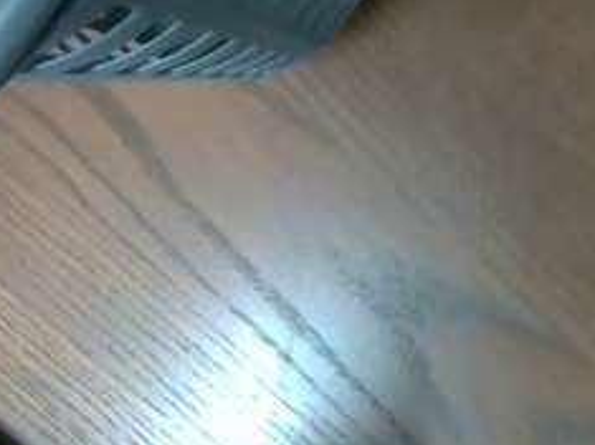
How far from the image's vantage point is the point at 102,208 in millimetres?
395

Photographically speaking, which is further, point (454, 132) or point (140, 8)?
point (454, 132)

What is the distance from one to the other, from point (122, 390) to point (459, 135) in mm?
191

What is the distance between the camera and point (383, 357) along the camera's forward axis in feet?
1.206

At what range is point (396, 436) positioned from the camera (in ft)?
1.207

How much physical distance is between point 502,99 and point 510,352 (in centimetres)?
11.1

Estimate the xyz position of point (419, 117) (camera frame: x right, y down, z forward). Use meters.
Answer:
(0.053, -0.046, 0.358)

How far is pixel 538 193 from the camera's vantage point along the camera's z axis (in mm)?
347

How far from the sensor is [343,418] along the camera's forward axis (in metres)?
0.374

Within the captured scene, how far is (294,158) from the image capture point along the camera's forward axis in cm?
37.3

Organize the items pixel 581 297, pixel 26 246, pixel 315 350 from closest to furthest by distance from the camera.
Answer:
pixel 581 297 < pixel 315 350 < pixel 26 246

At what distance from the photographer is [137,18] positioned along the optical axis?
0.203 meters

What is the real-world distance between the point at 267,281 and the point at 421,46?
0.123m

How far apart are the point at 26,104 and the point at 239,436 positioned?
6.80 inches

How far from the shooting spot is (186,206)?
0.386 meters

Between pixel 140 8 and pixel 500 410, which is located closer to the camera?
pixel 140 8

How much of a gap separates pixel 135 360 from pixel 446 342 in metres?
0.141

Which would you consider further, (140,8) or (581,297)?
(581,297)

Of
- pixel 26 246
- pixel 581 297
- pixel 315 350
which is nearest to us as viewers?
pixel 581 297

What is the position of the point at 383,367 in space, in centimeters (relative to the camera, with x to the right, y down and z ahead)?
(3.9, 6.5, 36.8)

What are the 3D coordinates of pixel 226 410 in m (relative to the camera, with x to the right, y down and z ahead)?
(-0.030, 0.086, 0.386)

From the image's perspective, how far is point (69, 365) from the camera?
0.403 m

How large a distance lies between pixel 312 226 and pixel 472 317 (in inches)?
3.18
